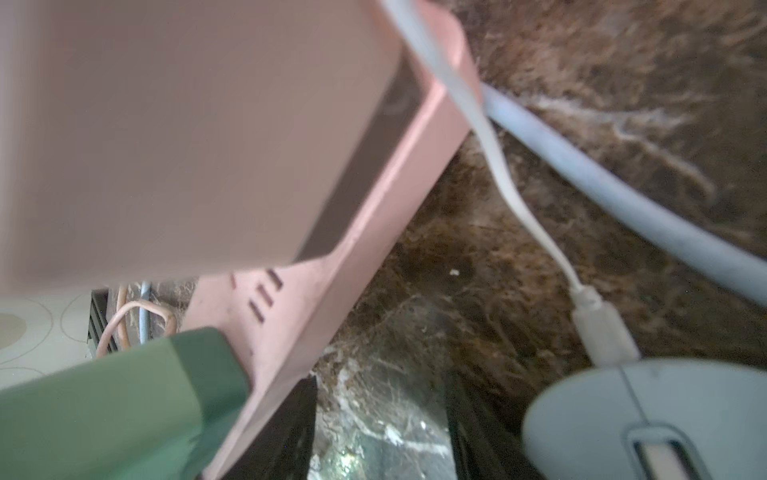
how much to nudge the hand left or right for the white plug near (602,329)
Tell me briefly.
It's 60 mm to the right.
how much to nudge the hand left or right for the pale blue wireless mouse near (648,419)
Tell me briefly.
It's 56 mm to the right.
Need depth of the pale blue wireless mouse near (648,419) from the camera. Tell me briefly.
Roughly 57 mm from the viewpoint.
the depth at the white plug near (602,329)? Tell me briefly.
74 mm or so.
